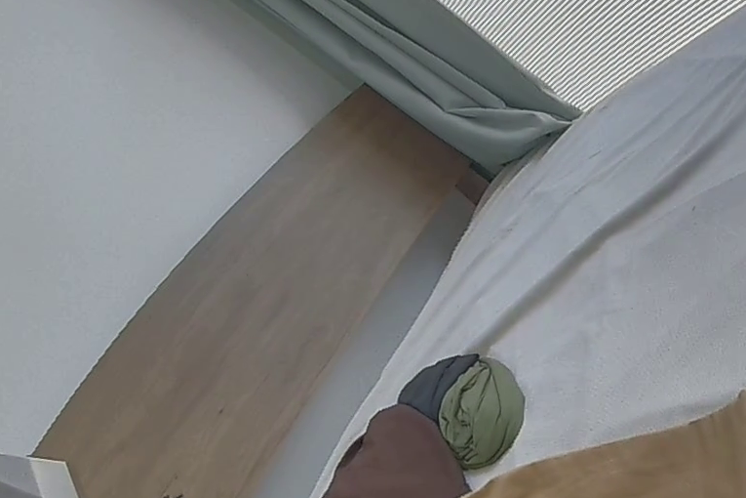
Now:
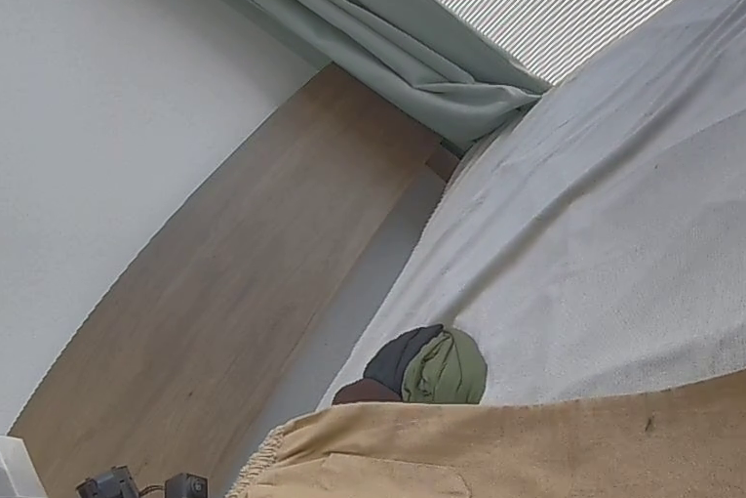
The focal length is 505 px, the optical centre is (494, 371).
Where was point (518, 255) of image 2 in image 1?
[554, 288]
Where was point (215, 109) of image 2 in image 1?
[248, 128]
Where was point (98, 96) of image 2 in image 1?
[133, 111]
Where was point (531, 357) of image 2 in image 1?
[571, 393]
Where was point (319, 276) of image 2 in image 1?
[349, 297]
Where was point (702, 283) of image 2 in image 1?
[743, 332]
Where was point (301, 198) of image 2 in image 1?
[333, 219]
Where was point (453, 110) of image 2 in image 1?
[484, 135]
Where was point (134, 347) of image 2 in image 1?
[166, 362]
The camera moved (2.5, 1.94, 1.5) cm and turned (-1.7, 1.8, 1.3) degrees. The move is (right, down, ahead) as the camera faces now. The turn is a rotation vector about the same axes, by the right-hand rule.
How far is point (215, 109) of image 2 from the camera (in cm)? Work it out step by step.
In image 1: (248, 128)
Lens distortion: too large to triangulate
Estimated depth: about 106.1 cm
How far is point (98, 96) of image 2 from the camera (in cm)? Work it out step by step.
In image 1: (133, 111)
Lens distortion: too large to triangulate
Estimated depth: about 89.4 cm
